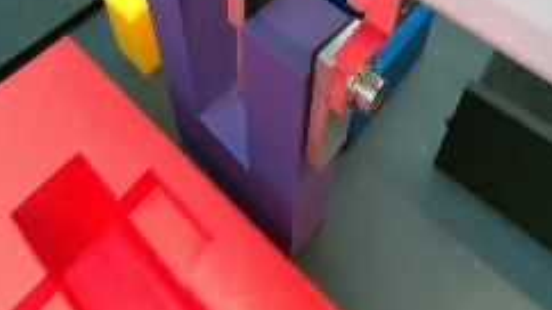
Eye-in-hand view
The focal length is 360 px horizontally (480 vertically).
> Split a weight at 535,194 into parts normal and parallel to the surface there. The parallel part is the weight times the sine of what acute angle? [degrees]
90
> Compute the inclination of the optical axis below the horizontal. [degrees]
49
